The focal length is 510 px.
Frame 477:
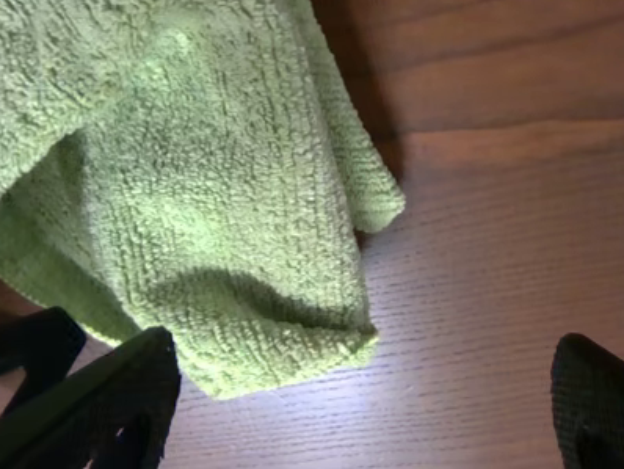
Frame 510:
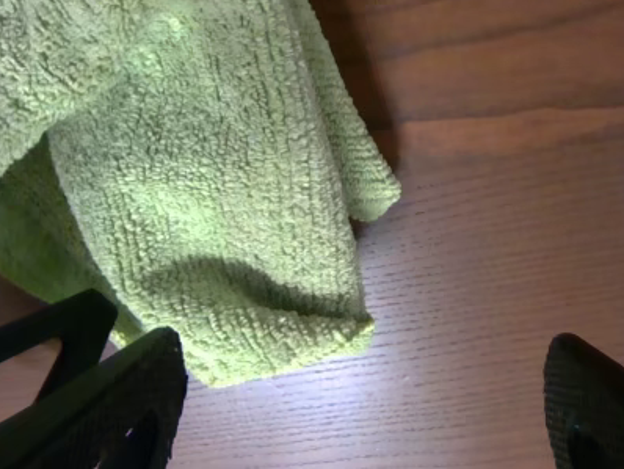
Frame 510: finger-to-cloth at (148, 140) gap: 8.9 cm
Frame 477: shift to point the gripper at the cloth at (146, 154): Left by 6.3 cm; up by 1.7 cm
